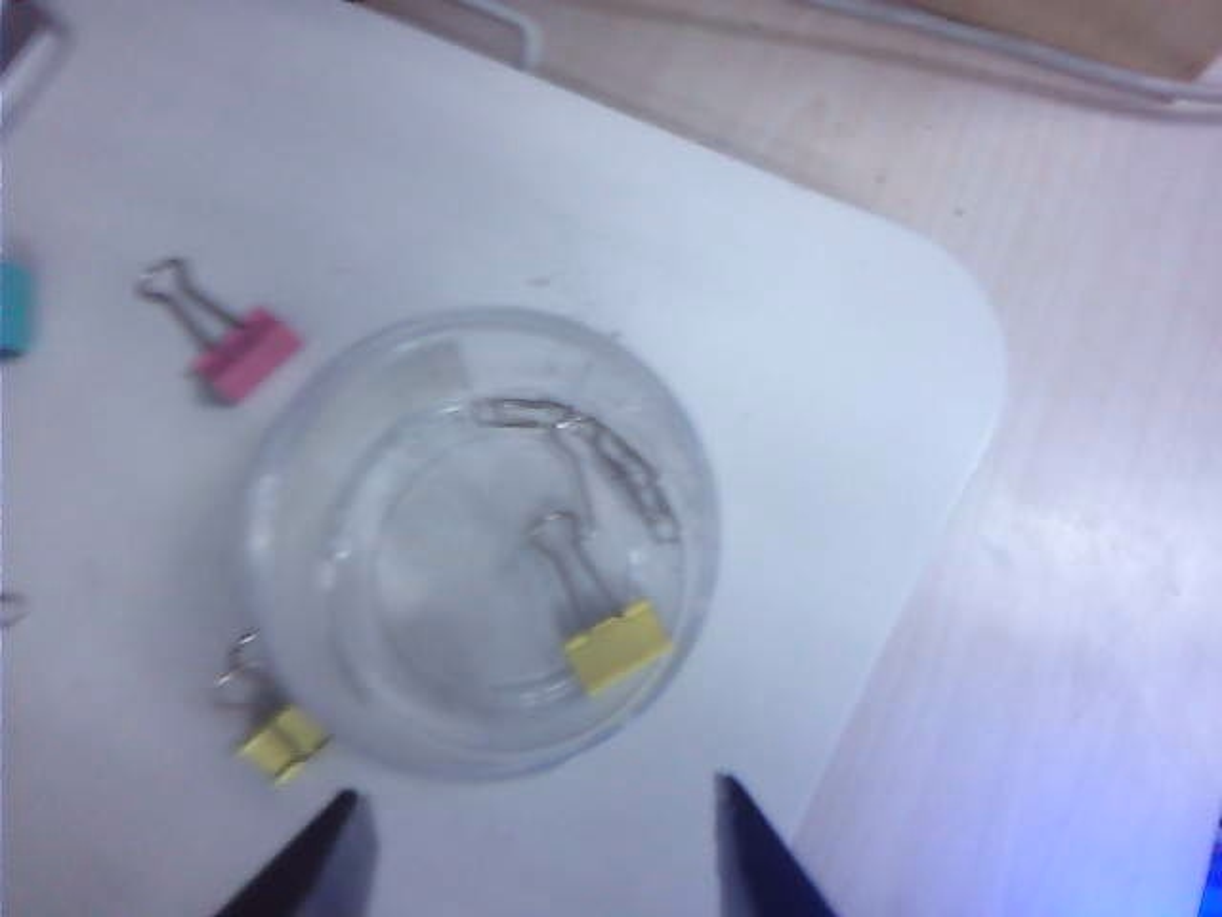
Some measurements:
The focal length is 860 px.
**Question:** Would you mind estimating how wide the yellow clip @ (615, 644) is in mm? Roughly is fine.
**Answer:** 15 mm

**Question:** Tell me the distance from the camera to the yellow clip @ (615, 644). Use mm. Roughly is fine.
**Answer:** 230 mm

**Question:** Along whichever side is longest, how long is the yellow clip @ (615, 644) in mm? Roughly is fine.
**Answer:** 27 mm

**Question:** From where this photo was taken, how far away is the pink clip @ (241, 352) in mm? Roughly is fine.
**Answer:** 241 mm

